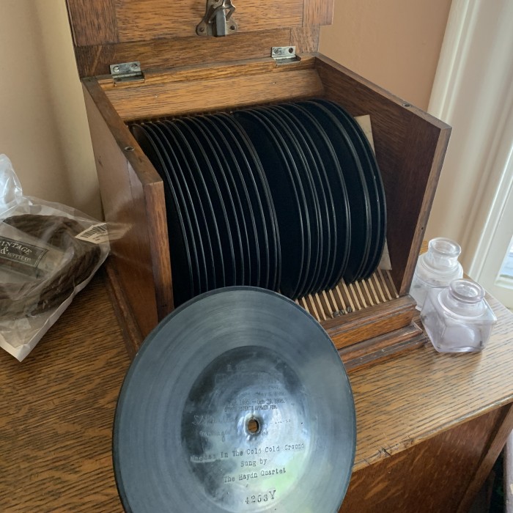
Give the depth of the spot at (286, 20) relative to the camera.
Roughly 81.2 centimetres.
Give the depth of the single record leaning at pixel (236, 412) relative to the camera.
Roughly 62.8 centimetres.
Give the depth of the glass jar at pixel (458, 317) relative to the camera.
Roughly 76.6 centimetres.
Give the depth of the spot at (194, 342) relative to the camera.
Roughly 62.4 centimetres.
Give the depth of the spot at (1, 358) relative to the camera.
Roughly 75.6 centimetres.
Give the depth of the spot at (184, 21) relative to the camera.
Roughly 76.6 centimetres.
